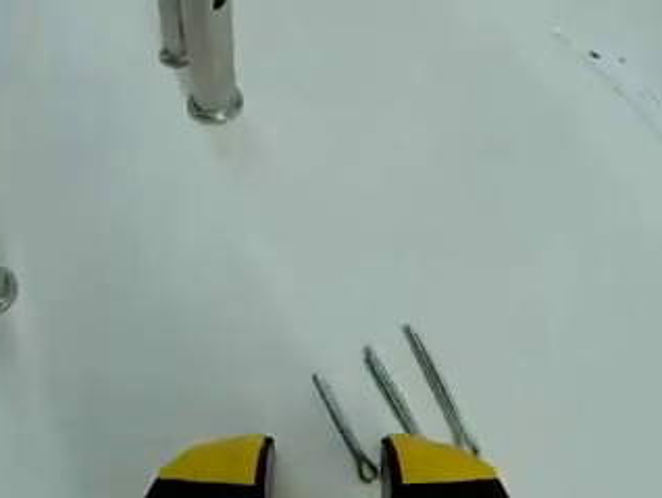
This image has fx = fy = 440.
Operator: Is the spot at pixel (332,267) farther from the camera than the spot at pixel (65,26), or is it the other way around? Format: JSON
Robot: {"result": "spot at pixel (65,26)"}
Operator: Tell me the distance from the camera to the spot at pixel (342,205). Use inches. Format: JSON
Robot: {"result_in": 6.7}
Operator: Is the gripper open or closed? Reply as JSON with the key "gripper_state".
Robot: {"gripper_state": "open"}
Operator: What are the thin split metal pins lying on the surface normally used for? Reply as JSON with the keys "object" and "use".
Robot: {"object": "cotter pin", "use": "passing through a hole in a pin or bolt and bending the ends to keep it from coming out"}
Operator: The spot at pixel (153,201) and the cotter pins seen at (392,401): which of them is farther from the lens? Format: JSON
Robot: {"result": "spot at pixel (153,201)"}
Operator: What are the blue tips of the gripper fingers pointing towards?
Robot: The gripper's fingertips are yellow and black, not blue, and they point towards the white surface with the thin metal pins on it.
